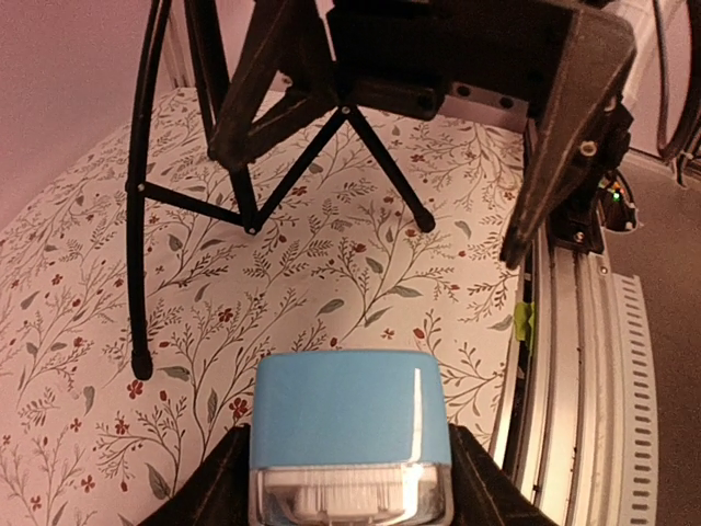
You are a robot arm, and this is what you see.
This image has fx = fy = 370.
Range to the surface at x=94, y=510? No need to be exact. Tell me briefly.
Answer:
It's roughly 0.19 m from the lens.
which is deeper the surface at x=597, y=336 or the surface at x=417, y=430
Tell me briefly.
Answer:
The farther one is the surface at x=597, y=336.
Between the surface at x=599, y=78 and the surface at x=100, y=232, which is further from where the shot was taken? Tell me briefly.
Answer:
The surface at x=100, y=232 lies farther out.
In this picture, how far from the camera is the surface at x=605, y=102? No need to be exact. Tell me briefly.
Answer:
It's about 0.08 m away.
